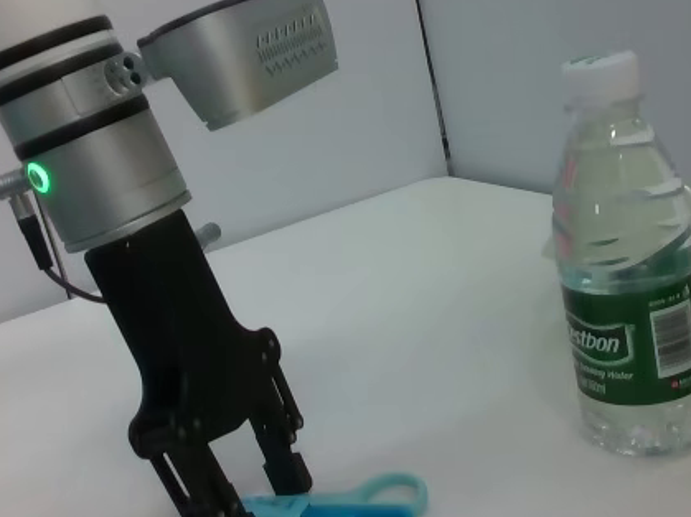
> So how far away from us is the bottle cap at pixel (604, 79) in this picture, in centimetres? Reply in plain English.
From the viewpoint of this photo, the bottle cap at pixel (604, 79) is 41.1 centimetres away.
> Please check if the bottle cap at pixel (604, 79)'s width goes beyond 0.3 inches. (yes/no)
yes
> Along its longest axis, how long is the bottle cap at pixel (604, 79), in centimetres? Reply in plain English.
Measured along its longest side, the bottle cap at pixel (604, 79) is about 3.0 centimetres.
